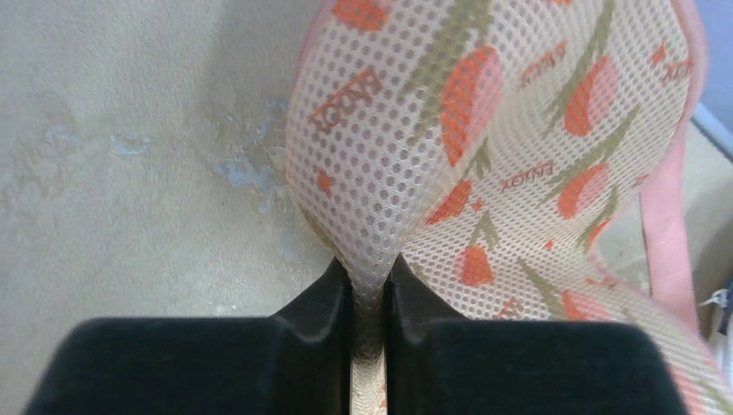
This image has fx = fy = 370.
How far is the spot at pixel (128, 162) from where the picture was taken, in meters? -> 0.148
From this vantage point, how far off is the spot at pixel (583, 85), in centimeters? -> 14.3
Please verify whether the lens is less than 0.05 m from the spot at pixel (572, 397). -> yes
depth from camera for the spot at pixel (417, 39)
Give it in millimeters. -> 87
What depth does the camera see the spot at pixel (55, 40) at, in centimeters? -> 13.5
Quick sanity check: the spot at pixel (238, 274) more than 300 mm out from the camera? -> no
